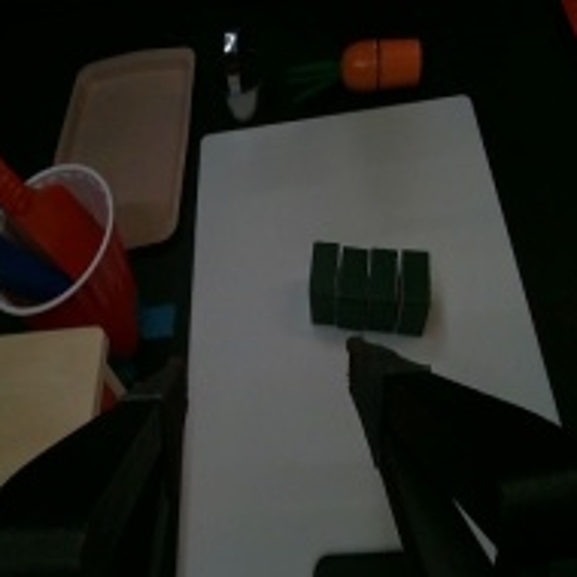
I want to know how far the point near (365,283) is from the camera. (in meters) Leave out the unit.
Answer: 0.363
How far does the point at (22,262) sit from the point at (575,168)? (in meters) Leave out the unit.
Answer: 0.464
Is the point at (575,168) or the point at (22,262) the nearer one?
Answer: point at (22,262)
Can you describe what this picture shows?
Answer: Dark gripper fingers reach over a white board holding a row of four dark green blocks, with a toy carrot, a pinkish tray, a spoon-like utensil and a red cup around it.
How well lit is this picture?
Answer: It is dim, with much of the background nearly black.
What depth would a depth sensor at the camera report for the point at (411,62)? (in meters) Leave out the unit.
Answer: 0.484
